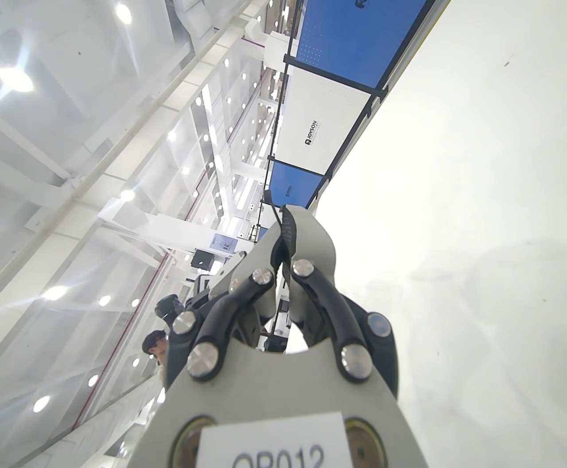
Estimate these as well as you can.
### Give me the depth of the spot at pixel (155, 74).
347.2 cm

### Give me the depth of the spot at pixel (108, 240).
318.6 cm

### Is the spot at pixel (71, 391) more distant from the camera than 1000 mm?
yes

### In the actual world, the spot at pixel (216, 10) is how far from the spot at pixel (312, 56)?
419.2 cm

